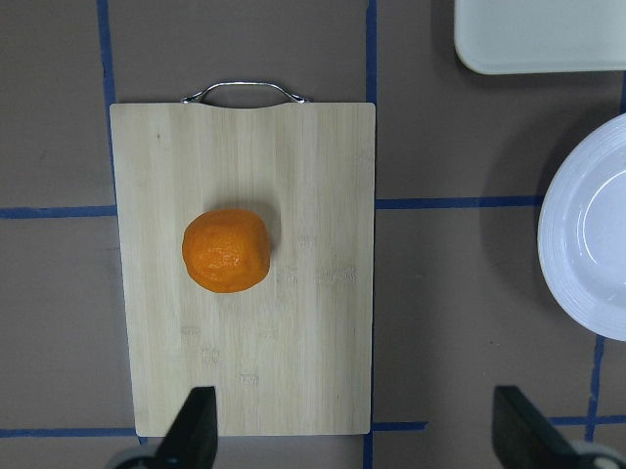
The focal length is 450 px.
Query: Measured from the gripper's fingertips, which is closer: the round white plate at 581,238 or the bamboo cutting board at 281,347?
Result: bamboo cutting board
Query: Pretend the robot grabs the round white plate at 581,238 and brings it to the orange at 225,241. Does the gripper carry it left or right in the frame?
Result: left
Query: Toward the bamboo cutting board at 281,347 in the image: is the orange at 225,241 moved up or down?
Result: down
